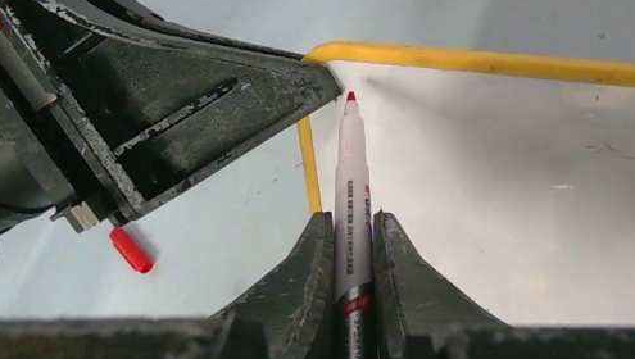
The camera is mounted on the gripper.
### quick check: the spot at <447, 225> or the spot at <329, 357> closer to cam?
It's the spot at <329, 357>.

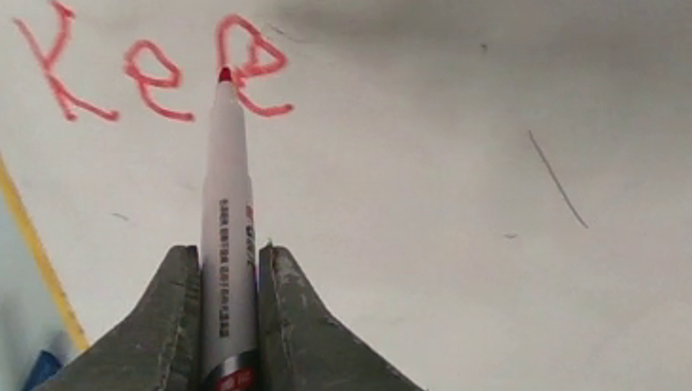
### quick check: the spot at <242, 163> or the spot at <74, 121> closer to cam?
It's the spot at <242, 163>.

